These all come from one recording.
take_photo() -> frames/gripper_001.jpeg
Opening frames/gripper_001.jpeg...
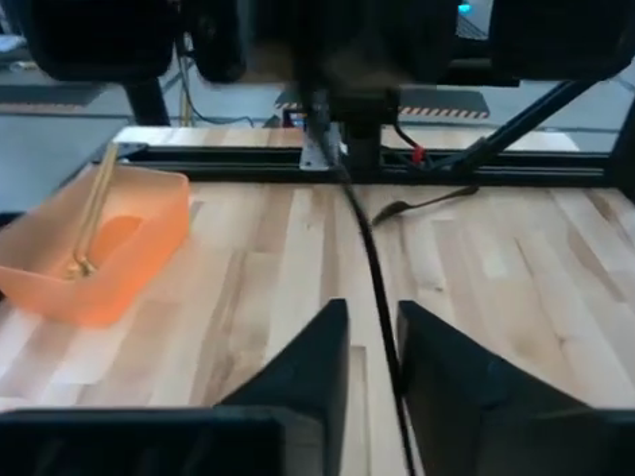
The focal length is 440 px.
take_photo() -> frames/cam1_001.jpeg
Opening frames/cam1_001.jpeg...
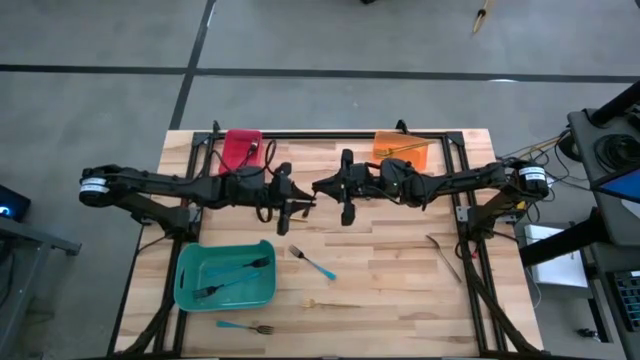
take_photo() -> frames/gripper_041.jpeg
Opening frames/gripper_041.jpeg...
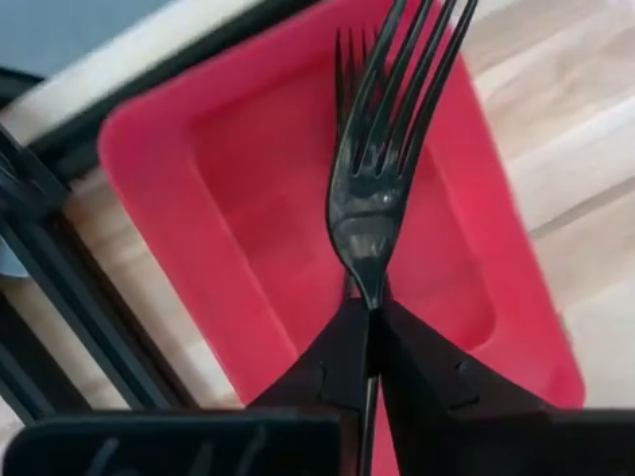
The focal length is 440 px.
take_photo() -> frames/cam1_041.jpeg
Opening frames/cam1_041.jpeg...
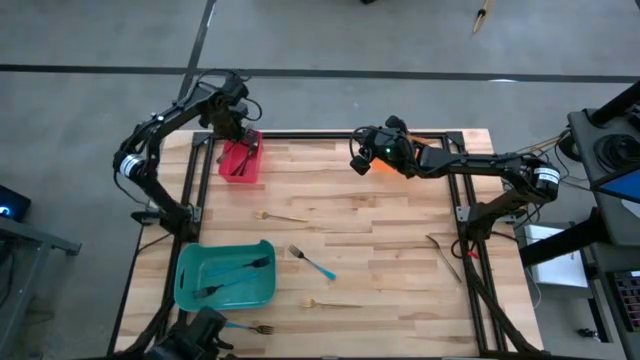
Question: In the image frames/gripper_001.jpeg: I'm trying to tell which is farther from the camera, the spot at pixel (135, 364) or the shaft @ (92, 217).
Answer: shaft @ (92, 217)

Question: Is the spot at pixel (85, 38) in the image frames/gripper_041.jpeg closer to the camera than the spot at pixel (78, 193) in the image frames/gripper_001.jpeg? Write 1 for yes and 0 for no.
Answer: 1

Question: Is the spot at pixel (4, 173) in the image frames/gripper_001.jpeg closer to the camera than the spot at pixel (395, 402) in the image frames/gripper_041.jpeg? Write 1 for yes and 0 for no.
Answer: 0

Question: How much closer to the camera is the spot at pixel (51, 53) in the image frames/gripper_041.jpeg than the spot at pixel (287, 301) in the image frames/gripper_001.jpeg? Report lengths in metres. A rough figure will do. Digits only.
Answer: 0.23

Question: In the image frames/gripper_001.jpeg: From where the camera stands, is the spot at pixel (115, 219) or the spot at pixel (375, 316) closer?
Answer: spot at pixel (375, 316)

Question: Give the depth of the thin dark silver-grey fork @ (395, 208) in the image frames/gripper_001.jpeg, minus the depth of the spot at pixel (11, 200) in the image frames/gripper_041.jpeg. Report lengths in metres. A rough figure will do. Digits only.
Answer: 0.35

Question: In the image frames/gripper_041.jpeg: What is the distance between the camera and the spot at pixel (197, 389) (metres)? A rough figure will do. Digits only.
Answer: 0.25

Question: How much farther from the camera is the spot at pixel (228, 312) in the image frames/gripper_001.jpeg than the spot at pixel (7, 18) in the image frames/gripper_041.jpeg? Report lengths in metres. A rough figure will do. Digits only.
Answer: 0.22

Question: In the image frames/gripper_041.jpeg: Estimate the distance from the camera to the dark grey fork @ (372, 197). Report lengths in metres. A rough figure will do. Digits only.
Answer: 0.10

